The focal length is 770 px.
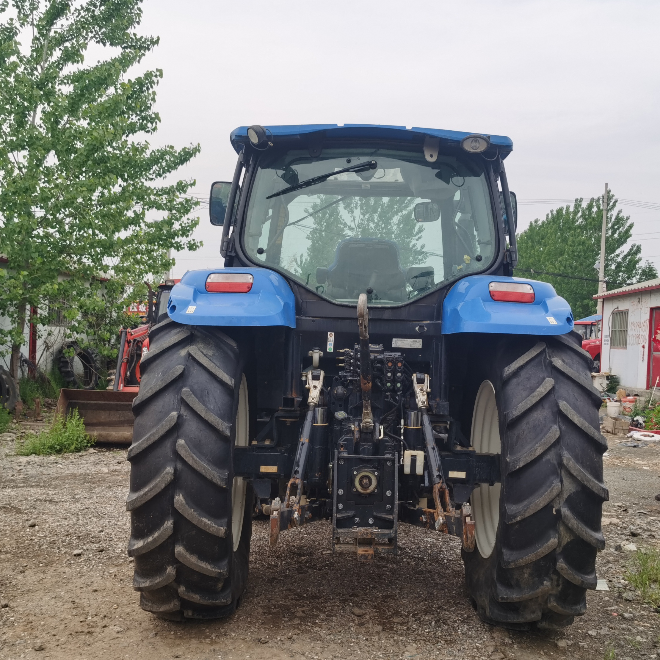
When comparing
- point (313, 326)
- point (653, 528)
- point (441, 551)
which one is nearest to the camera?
point (313, 326)

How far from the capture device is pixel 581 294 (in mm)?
46694

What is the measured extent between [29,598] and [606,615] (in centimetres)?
290

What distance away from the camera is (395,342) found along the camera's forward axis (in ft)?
12.4

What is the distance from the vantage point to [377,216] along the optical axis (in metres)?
4.08

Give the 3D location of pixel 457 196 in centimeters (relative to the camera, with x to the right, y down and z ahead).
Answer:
(69, -72, 415)

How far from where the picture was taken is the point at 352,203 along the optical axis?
411 centimetres

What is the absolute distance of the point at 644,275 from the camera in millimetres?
45866

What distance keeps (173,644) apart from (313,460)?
3.21ft

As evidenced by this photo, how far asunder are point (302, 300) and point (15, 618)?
2027mm

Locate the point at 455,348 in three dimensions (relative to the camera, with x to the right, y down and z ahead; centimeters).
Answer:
(66, 9, 399)

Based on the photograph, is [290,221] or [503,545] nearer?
[503,545]

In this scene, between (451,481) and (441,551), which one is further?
(441,551)

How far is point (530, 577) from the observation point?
10.3 ft

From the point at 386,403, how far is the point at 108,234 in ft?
31.4

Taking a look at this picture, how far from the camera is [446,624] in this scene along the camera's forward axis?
3.55 meters

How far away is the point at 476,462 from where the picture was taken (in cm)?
350

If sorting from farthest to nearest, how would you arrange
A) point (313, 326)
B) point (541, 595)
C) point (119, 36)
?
point (119, 36) → point (313, 326) → point (541, 595)

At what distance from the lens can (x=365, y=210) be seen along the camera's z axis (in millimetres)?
4096

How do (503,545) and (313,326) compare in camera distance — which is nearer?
(503,545)

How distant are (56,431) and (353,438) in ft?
20.7

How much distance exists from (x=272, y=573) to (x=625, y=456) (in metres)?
7.06

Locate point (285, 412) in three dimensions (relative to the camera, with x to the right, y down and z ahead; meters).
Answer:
(-0.22, 0.42, 3.87)
